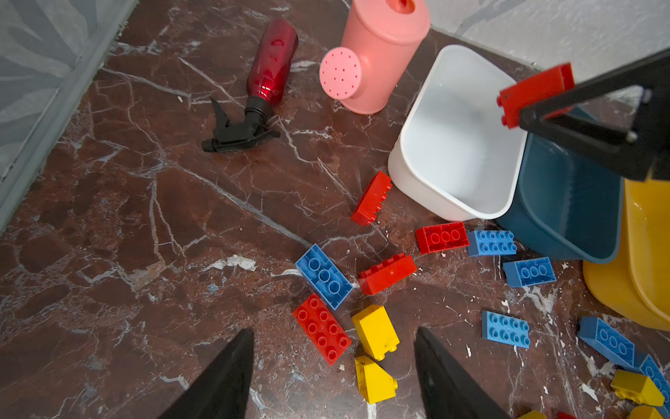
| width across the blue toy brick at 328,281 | 3.3 centimeters. |
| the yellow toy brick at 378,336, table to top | 3.1 centimeters. |
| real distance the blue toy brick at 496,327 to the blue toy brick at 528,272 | 8.6 centimeters. |
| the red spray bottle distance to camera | 29.4 centimeters. |
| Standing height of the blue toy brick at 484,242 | 2.4 centimeters. |
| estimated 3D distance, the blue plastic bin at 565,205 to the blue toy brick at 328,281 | 43.1 centimeters. |
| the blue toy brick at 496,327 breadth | 3.4 centimeters. |
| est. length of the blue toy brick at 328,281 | 6.4 centimeters. |
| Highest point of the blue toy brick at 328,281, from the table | 2.3 centimeters. |
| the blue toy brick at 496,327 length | 6.7 centimeters. |
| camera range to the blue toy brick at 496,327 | 30.4 centimeters. |
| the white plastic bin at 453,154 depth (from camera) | 37.7 centimeters. |
